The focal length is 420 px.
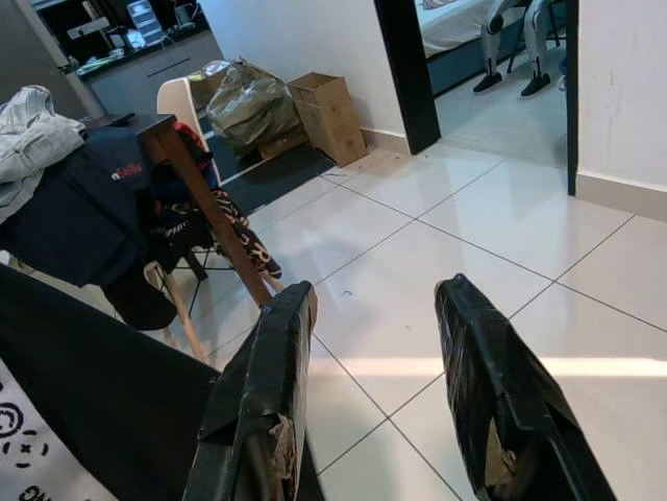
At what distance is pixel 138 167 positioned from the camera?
0.833 meters

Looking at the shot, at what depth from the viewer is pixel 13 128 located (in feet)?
2.611

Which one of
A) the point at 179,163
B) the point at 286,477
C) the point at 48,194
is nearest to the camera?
the point at 286,477

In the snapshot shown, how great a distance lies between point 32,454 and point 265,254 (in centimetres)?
86.1

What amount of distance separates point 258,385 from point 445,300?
0.049m

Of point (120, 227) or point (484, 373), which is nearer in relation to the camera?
point (484, 373)

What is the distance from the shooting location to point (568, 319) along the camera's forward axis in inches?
38.58

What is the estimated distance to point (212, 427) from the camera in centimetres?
6.3

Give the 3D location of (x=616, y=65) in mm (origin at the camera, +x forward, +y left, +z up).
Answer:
(1011, -666, 440)

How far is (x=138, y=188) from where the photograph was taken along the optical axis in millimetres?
837

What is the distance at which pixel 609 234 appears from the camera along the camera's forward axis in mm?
1139

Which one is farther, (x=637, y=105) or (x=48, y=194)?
(x=637, y=105)

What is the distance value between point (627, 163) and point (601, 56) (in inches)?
11.05

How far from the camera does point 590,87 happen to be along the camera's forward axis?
3.559 ft

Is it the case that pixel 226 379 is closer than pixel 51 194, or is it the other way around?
pixel 226 379

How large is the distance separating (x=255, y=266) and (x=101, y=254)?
392mm

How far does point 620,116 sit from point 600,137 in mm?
76

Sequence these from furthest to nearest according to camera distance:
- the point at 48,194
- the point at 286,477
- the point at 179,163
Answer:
the point at 179,163 → the point at 48,194 → the point at 286,477

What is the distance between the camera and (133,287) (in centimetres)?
97.4

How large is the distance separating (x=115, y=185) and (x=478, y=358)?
34.51 inches

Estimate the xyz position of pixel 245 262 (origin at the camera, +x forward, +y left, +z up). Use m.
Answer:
(1.075, 0.229, -0.032)

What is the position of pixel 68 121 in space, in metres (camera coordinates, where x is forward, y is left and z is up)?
(0.798, 0.507, 0.243)

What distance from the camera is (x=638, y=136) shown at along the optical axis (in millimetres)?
1053
